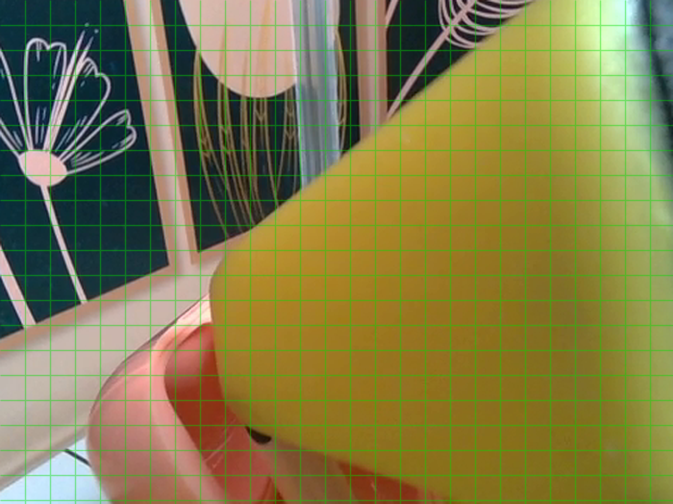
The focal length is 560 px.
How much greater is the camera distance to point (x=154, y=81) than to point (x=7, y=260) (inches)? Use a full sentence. In this image, point (x=154, y=81) is behind point (x=7, y=260) by roughly 3.9 inches.
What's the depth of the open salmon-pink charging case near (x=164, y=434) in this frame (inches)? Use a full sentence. From where the picture was taken, the open salmon-pink charging case near (x=164, y=434) is about 1.9 inches away.
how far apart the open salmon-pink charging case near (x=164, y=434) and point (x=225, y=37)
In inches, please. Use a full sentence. The distance of the open salmon-pink charging case near (x=164, y=434) from point (x=225, y=37) is about 26.1 inches.
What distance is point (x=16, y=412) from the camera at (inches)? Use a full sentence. The scene depth at point (x=16, y=412) is 19.8 inches.
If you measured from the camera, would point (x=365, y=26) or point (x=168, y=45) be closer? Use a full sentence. Comparing point (x=365, y=26) with point (x=168, y=45), the nearer to the camera is point (x=168, y=45).
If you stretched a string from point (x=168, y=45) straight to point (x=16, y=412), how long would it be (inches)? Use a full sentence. Between point (x=168, y=45) and point (x=16, y=412), the distance is 15.3 inches.
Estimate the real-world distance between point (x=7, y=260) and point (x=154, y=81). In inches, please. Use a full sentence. Measured point to point, point (x=7, y=260) and point (x=154, y=81) are 9.0 inches apart.
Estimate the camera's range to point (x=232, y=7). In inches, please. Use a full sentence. Looking through the camera, point (x=232, y=7) is about 25.7 inches away.
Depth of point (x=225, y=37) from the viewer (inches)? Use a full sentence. Looking through the camera, point (x=225, y=37) is about 25.6 inches away.
